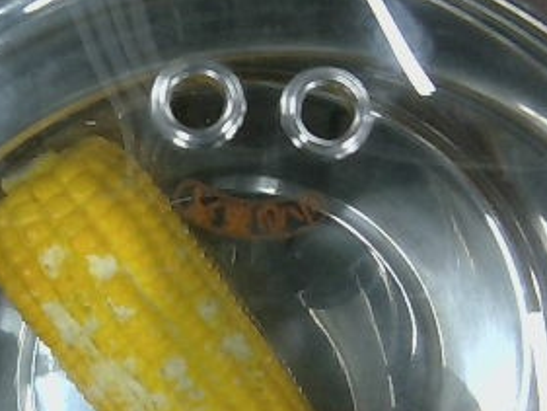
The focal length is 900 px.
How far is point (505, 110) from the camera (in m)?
0.208
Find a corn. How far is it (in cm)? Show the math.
Position in the image: (88, 248)
Edge pixels: (85, 396), (231, 289)
Size in the image = √((231 − 85)² + (396 − 289)²) = 181 px
Real size ≈ 4.7 cm
Distance from the camera = focal length × real size ÷ size in the image = 900 × 4.7 ÷ 181 = 23.4 cm
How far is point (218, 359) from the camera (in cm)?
22.9
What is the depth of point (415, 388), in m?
0.275
